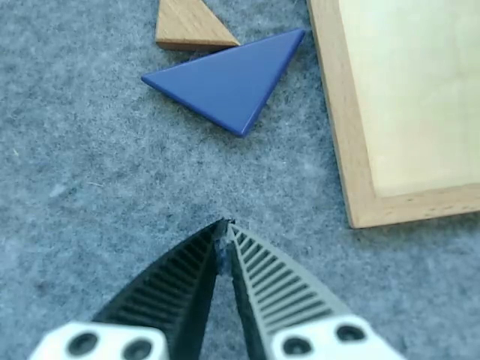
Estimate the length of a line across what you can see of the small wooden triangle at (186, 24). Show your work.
Real span ≈ 2.7 cm
Edges: (156, 24), (225, 26)
Span in pixels = √((225 − 156)² + (26 − 24)²) = 69 px
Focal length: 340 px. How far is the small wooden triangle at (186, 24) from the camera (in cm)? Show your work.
Depth = focal length × real span ÷ span in pixels = 340 × 2.7 ÷ 69 = 13.3 cm
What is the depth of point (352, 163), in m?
0.12
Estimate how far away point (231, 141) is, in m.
0.14
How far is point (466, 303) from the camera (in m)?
0.12
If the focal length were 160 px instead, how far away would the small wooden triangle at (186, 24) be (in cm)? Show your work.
Depth = focal length × real span ÷ span in pixels = 160 × 2.7 ÷ 69 = 6.3 cm
